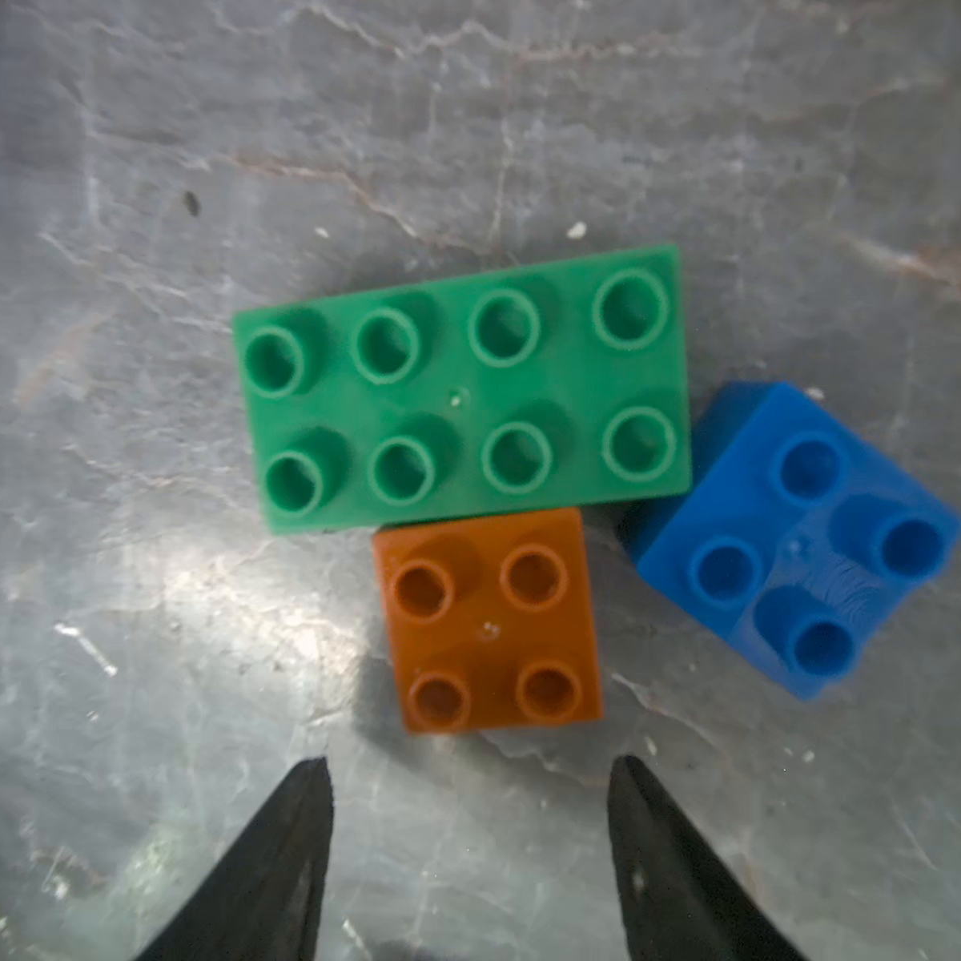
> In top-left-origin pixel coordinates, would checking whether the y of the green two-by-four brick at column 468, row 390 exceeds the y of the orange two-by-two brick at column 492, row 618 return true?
no
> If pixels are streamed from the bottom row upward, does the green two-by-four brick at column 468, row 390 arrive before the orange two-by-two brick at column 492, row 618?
no
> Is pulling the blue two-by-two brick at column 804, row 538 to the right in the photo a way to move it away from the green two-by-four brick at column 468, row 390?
yes
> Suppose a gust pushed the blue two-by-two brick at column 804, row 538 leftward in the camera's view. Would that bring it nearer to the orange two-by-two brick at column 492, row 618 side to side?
yes
